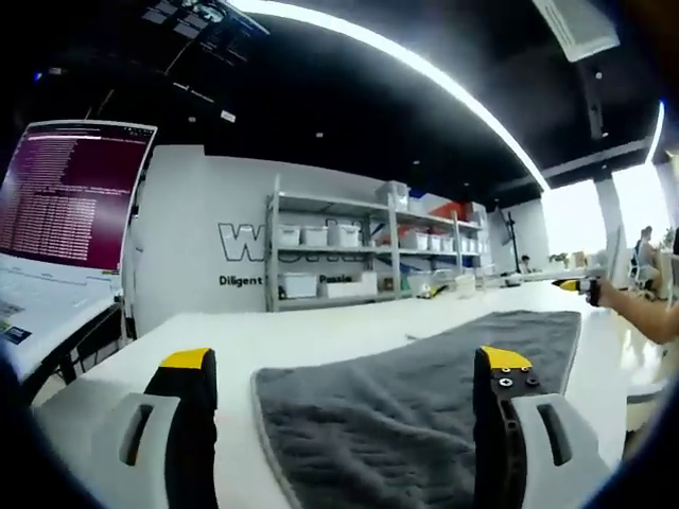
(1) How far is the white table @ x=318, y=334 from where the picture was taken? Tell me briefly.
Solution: Looks like 0.59 m.
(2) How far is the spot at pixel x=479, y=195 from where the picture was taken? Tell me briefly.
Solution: Looks like 4.52 m.
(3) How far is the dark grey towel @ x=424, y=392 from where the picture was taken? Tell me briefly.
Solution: Looks like 0.21 m.
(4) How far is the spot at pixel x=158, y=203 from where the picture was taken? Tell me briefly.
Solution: Looks like 1.96 m.
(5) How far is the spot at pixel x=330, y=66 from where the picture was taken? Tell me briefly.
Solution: Looks like 1.55 m.
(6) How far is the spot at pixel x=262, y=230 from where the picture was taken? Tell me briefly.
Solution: Looks like 2.72 m.
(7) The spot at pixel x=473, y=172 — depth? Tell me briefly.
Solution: The camera is 3.57 m from the spot at pixel x=473, y=172.
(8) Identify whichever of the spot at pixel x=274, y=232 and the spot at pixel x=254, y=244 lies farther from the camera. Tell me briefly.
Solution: I'd go with the spot at pixel x=254, y=244.
